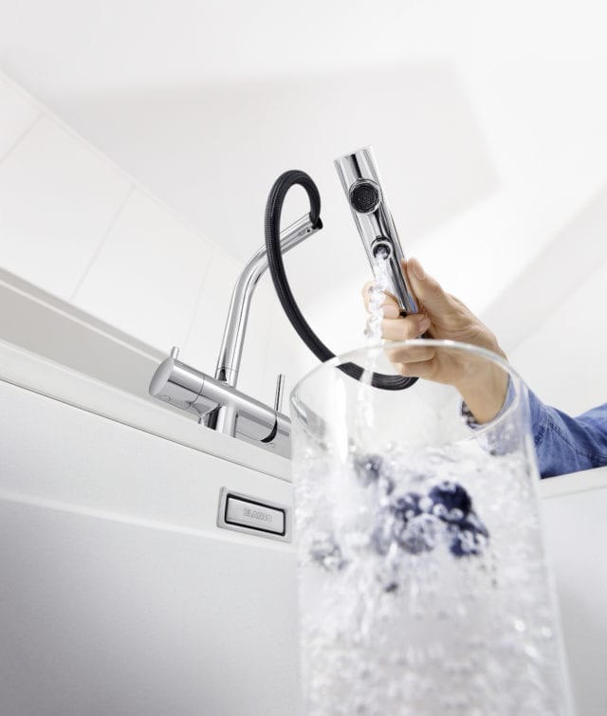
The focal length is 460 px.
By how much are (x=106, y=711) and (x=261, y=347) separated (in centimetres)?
102

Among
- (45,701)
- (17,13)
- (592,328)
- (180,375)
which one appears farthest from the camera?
(592,328)

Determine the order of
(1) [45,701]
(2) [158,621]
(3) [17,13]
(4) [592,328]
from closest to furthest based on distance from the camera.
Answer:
(1) [45,701] → (2) [158,621] → (3) [17,13] → (4) [592,328]

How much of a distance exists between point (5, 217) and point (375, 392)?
87cm

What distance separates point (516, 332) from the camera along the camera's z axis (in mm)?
1410

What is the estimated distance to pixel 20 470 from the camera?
0.77 ft

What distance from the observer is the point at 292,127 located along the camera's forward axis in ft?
3.19

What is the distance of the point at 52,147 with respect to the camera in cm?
94

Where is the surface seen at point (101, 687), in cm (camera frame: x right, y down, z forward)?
(-10, 16, 22)

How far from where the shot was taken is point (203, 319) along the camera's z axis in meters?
1.10

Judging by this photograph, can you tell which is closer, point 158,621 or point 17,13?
point 158,621

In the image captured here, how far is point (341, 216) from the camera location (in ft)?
3.74

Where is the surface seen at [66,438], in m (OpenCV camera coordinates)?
(-0.13, 0.05, 0.26)

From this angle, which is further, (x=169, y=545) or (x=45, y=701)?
(x=169, y=545)

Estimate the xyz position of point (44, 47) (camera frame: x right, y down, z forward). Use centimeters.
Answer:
(-47, -56, 84)

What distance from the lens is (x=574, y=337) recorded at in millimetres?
1312

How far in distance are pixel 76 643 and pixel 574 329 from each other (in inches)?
56.0

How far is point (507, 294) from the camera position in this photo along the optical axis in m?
1.26

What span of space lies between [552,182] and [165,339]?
0.94 metres

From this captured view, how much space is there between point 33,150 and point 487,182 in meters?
0.97

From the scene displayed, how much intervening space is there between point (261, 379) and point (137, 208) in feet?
1.62

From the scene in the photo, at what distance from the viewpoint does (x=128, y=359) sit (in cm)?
90
